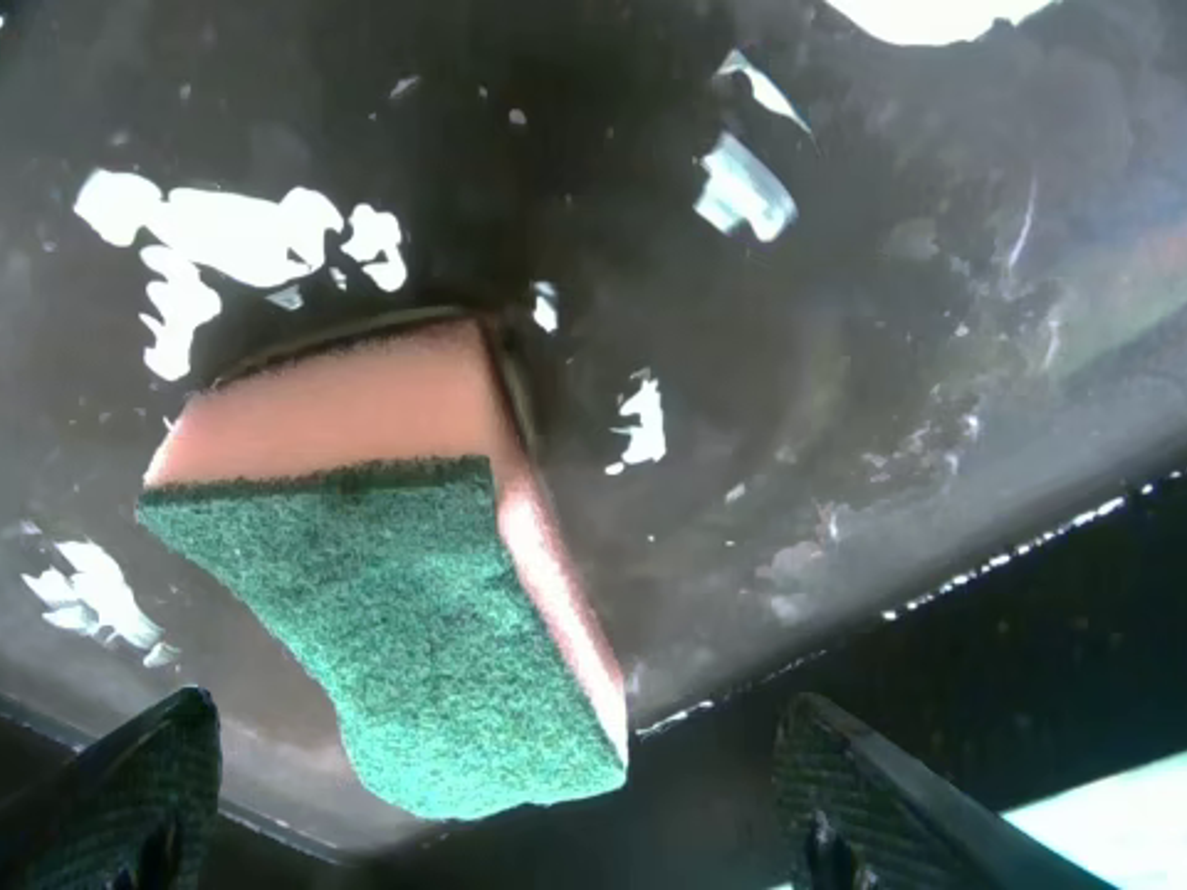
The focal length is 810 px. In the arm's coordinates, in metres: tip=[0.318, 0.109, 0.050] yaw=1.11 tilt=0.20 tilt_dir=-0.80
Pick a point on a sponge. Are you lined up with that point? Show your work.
Sponge: pixel (342, 490)
Where the gripper would land: (503, 588)
Gap right in the picture ≈ -0.021 m
Gap up in the picture ≈ 0.018 m
Picture right, in the arm's axes = (cos(yaw), sin(yaw)) = (cos(1.11), sin(1.11)) = (0.445, 0.896)
Picture up, in the arm's axes = (-sin(yaw), cos(yaw)) = (-0.896, 0.445)
Move = gap right × picture right + gap up × picture up = -0.021 × (0.445, 0.896) + 0.018 × (-0.896, 0.445) = (-0.025, -0.011) m
Target = tip + move = (0.318, 0.109) + (-0.025, -0.011) = (0.293, 0.098) m
Length of the move = √((-0.025)² + (-0.011)²) = 0.027 m
Lined up (within 0.02 m)? 0.027 ≥ 0.02, so no
